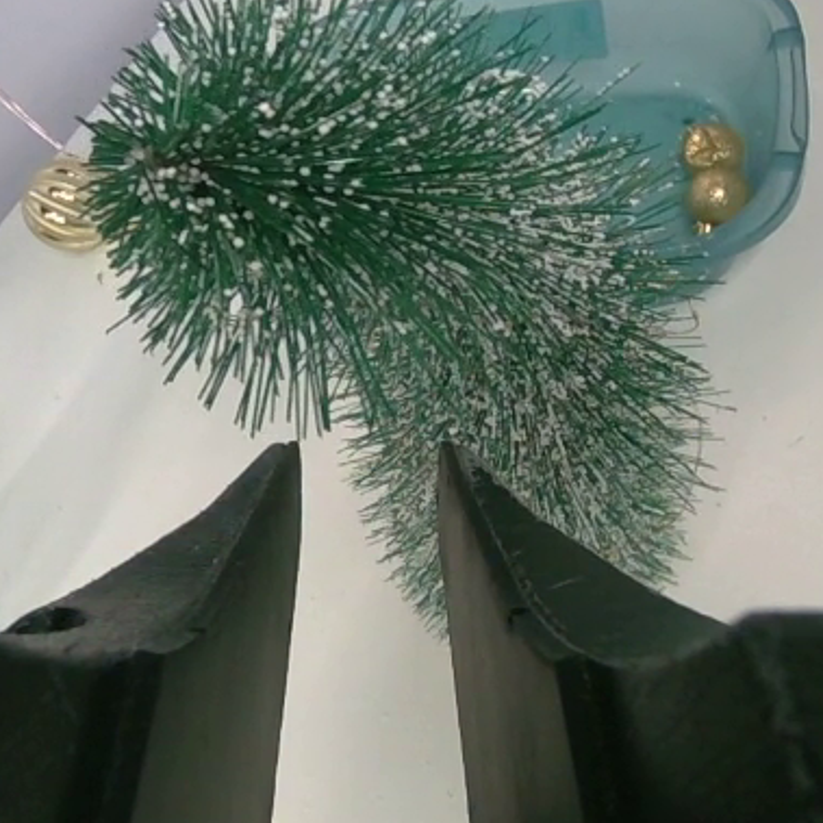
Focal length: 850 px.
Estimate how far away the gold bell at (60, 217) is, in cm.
68.8
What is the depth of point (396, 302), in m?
0.164
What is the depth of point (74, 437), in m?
0.623
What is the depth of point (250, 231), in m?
0.136
